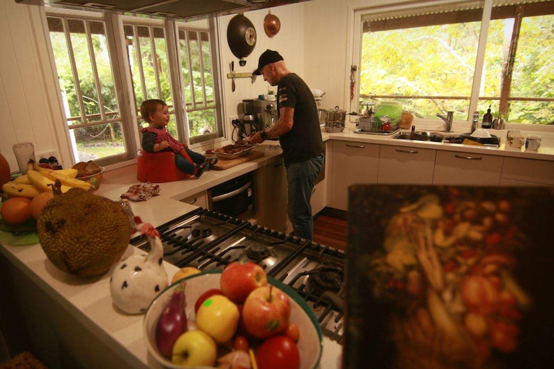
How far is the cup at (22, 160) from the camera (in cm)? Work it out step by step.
Edge pixels: (16, 143), (25, 173)
True size ≈ 15.1 cm
Size in pixels = sqrt((25 - 16)^2 + (173 - 143)^2) = 31 px
Focal length ≈ 320 px
Depth = focal length * true size / size in pixels = 320 * 15.1 / 31 = 155.9 cm
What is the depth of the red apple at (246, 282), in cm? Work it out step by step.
Edge pixels: (219, 282), (267, 282)
True size ≈ 9.0 cm
Size in pixels = 267 - 219 = 48 px
Depth = focal length * true size / size in pixels = 320 * 9.0 / 48 = 60.0 cm
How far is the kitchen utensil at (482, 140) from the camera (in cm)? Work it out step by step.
Edge pixels: (459, 138), (500, 140)
True size ≈ 32.6 cm
Size in pixels = sqrt((500 - 459)^2 + (140 - 138)^2) = 41 px
Depth = focal length * true size / size in pixels = 320 * 32.6 / 41 = 254.4 cm
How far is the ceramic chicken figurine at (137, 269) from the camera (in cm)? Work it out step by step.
Edge pixels: (155, 227), (120, 312)
True size ≈ 20.3 cm
Size in pixels = sqrt((155 - 120)^2 + (312 - 227)^2) = 92 px
Depth = focal length * true size / size in pixels = 320 * 20.3 / 92 = 70.6 cm
